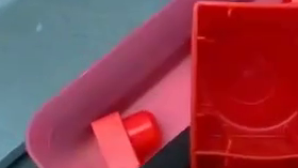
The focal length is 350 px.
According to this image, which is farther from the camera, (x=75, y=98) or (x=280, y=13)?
(x=75, y=98)

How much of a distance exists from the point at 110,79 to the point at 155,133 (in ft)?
0.142

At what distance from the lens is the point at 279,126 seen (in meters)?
0.082

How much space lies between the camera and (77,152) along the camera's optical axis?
8.59 inches

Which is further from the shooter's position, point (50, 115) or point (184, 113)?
point (184, 113)

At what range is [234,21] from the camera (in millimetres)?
78

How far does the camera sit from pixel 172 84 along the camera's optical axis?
0.251 m

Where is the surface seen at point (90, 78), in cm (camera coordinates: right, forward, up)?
(-3.2, 20.5, 0.3)

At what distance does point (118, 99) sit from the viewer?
0.788 feet

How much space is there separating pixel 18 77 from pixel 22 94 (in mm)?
63

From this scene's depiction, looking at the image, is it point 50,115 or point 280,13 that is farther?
point 50,115

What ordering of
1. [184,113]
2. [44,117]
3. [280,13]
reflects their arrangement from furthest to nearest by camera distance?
[184,113] > [44,117] > [280,13]

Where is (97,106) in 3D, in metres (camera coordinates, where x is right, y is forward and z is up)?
(-0.031, 0.228, -0.014)

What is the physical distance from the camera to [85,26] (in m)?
1.220

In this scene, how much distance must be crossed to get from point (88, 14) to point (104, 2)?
67 millimetres

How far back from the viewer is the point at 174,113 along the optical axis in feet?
0.807

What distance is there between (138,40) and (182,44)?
4.6 centimetres

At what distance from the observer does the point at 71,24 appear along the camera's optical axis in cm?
123.3

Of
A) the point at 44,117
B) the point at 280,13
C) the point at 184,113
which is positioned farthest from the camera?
the point at 184,113

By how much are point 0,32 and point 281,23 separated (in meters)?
1.318

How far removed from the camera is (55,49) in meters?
1.212

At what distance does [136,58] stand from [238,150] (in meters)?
0.155

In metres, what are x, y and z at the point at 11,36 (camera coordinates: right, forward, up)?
(-0.452, 1.263, 0.157)
